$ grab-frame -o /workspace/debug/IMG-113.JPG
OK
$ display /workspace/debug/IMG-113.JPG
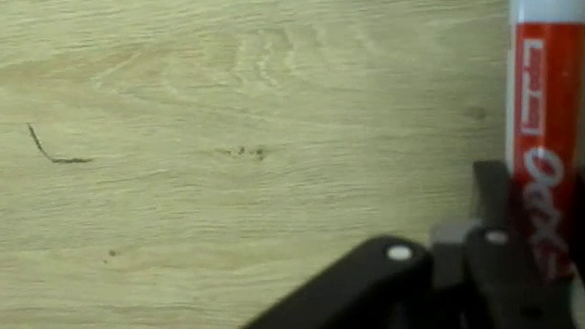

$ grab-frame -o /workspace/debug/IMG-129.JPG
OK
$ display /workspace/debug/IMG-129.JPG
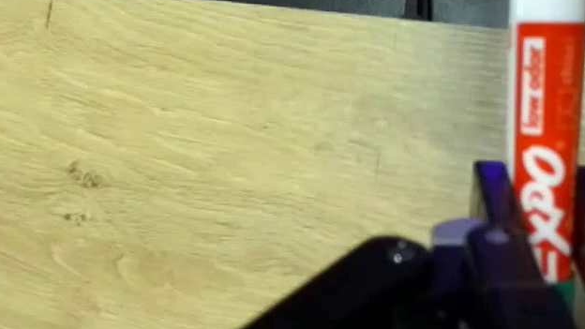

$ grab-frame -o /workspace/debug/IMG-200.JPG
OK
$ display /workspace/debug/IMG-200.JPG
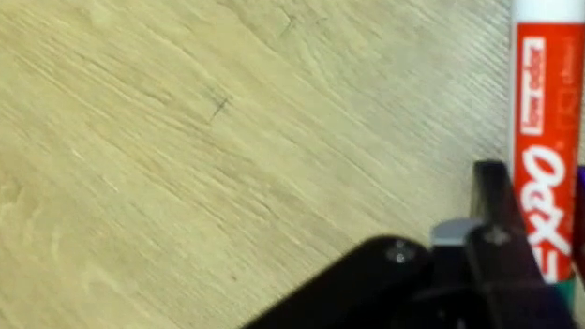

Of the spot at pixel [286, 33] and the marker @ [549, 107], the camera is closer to the marker @ [549, 107].
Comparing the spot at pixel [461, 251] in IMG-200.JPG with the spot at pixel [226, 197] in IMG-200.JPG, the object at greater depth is the spot at pixel [226, 197] in IMG-200.JPG.
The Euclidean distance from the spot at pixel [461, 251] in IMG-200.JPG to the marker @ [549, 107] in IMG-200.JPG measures 4.7 cm.
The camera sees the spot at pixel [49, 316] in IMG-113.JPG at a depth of 51.1 cm.
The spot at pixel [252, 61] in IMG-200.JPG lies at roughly 41.1 cm from the camera.
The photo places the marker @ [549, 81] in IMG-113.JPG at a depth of 15.0 cm.
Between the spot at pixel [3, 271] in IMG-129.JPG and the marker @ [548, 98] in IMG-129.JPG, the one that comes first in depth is the marker @ [548, 98] in IMG-129.JPG.
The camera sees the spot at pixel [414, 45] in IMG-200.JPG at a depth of 37.8 cm.
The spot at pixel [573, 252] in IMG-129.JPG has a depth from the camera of 15.3 cm.
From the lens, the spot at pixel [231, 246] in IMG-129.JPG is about 40.7 cm away.
